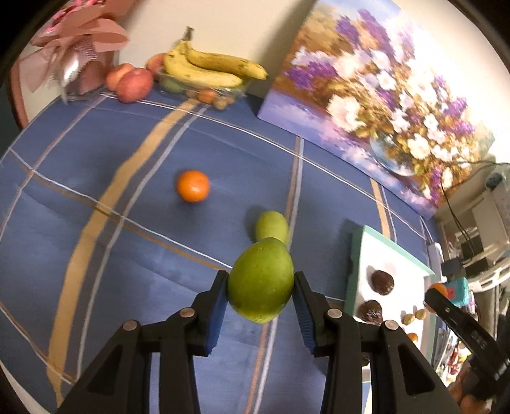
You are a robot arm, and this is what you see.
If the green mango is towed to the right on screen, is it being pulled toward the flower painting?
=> yes
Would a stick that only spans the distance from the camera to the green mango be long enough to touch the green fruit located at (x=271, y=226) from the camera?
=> no
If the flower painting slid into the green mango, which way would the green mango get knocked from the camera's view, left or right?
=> left
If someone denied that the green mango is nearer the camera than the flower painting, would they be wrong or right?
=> wrong
